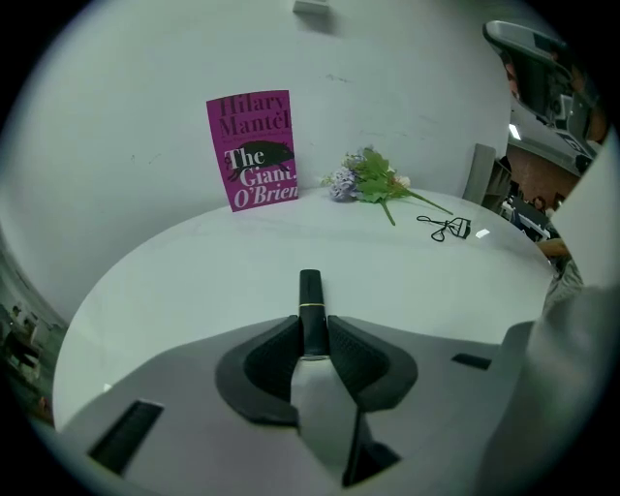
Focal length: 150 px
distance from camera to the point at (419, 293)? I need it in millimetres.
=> 125 mm.
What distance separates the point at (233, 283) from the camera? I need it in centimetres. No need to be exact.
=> Looks like 15 cm.
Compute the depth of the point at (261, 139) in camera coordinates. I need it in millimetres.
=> I'd estimate 244 mm.
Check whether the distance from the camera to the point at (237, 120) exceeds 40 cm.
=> No
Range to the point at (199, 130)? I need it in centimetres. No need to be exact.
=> About 24 cm from the camera.
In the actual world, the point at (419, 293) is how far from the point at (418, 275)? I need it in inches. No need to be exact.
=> About 1 in, straight-line.
